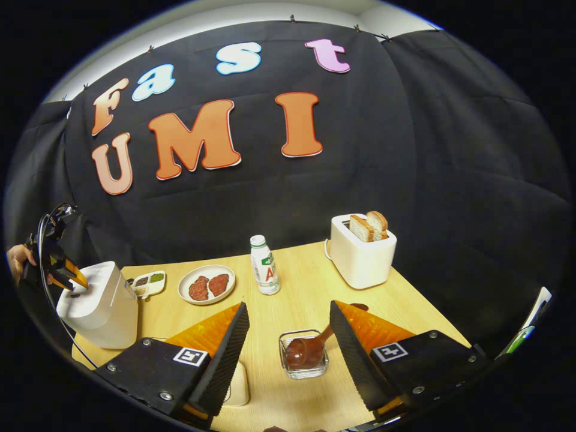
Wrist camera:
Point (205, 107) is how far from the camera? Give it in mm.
514
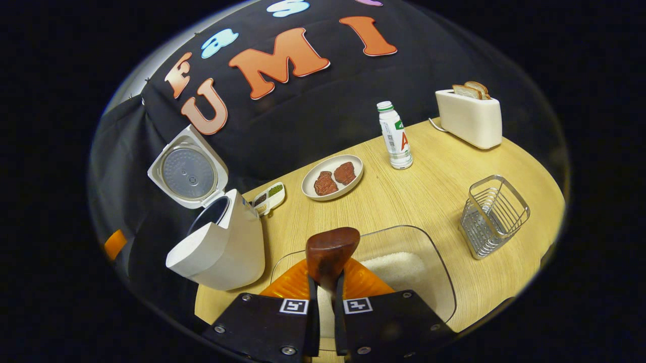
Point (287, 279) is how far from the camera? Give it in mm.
91
